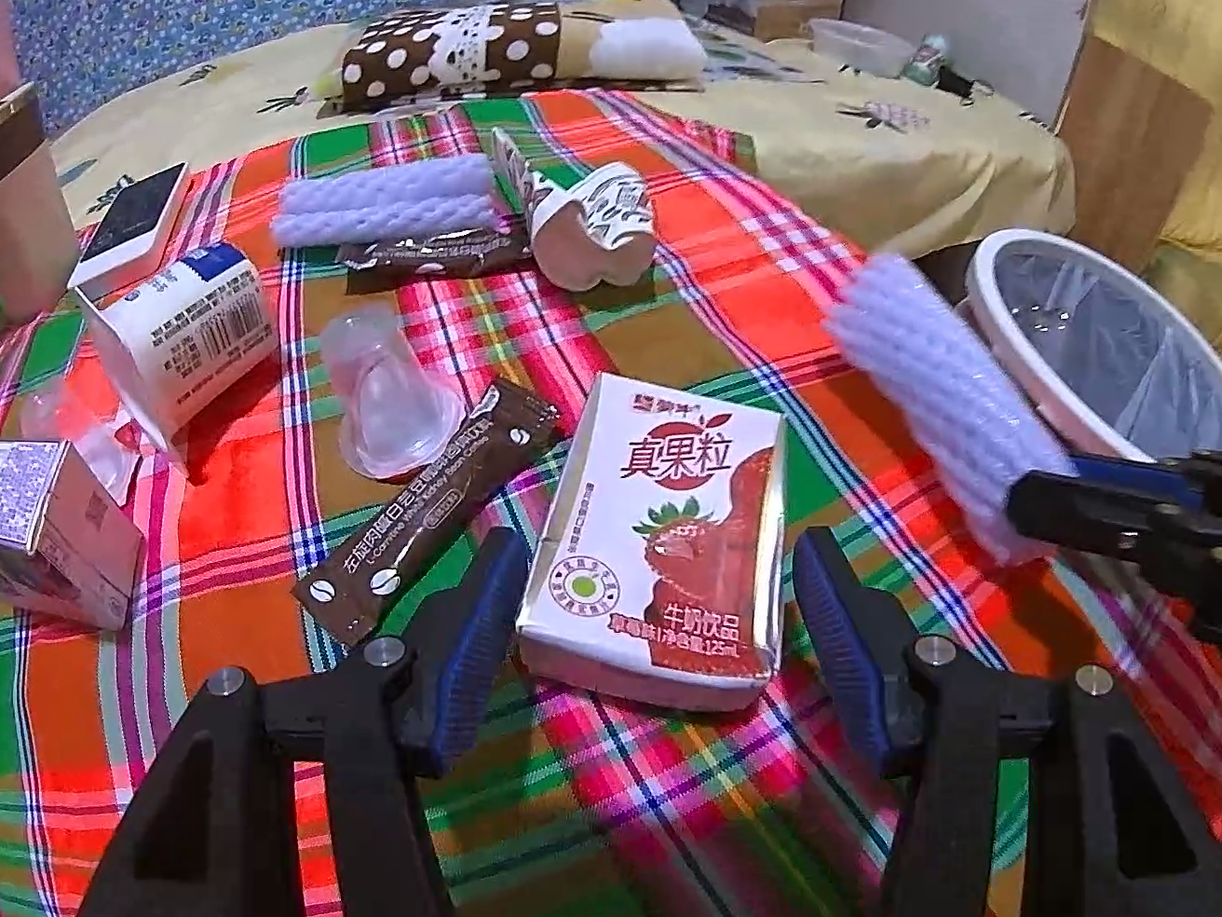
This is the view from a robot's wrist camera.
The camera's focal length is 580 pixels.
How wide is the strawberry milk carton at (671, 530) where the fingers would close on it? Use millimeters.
around 51 millimeters

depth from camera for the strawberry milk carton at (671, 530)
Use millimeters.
around 119 millimeters

